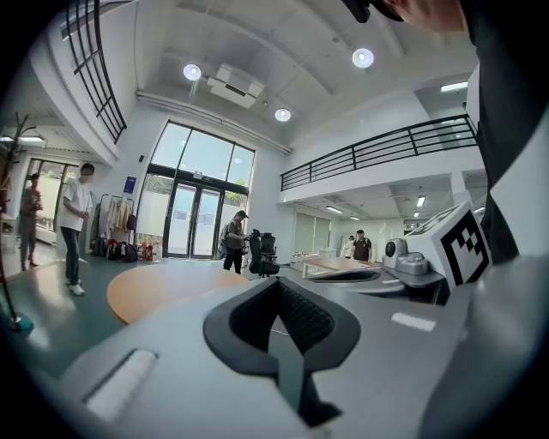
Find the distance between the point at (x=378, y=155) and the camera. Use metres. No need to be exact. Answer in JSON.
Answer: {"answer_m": 2.5}
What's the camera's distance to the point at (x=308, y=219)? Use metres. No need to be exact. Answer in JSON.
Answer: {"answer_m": 6.2}
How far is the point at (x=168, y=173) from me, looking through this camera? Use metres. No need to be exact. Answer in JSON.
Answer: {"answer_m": 3.1}
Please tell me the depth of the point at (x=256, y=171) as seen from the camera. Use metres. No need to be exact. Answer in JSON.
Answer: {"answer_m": 4.6}
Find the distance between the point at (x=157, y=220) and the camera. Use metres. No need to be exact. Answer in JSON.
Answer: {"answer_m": 2.9}
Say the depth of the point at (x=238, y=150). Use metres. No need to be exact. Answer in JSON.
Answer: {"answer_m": 4.5}
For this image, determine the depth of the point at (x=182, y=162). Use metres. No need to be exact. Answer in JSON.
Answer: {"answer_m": 3.3}
